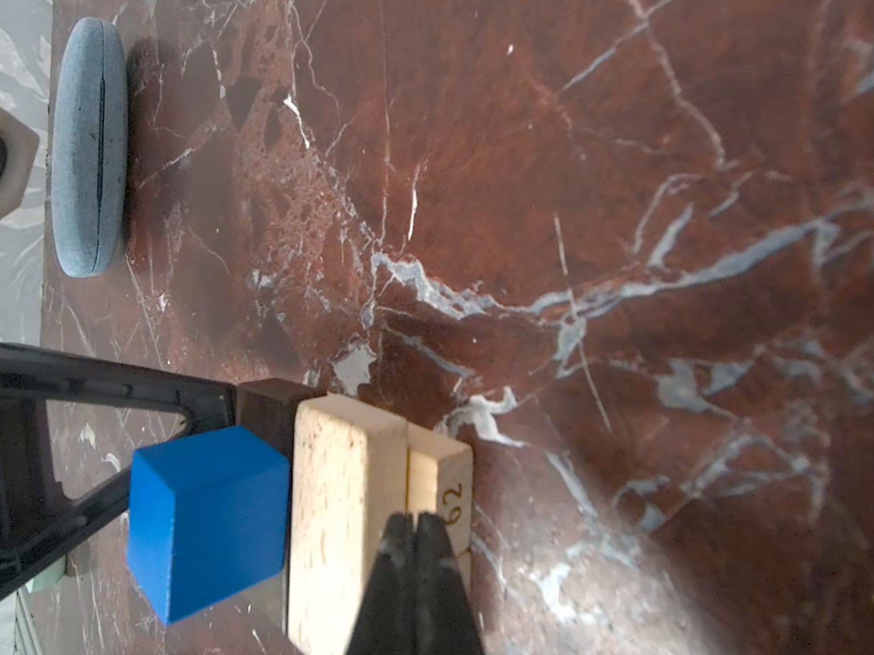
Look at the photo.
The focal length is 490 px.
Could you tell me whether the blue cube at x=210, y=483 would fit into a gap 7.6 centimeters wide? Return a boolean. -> true
